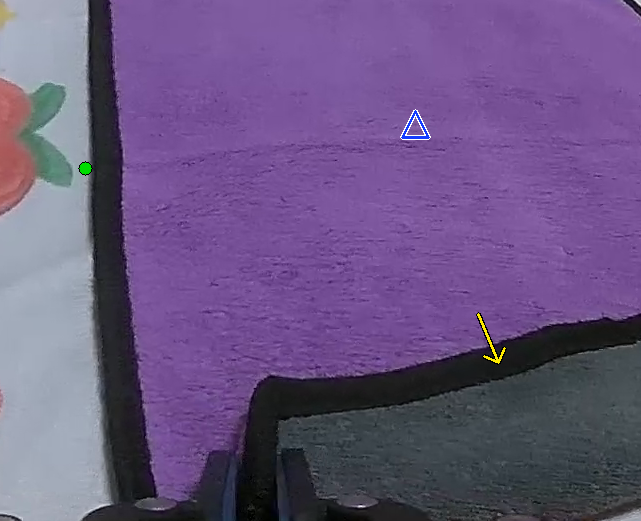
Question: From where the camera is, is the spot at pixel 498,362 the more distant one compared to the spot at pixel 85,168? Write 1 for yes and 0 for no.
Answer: 0

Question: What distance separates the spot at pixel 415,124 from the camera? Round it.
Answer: 27 centimeters

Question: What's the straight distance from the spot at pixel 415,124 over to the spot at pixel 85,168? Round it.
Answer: 12 centimeters

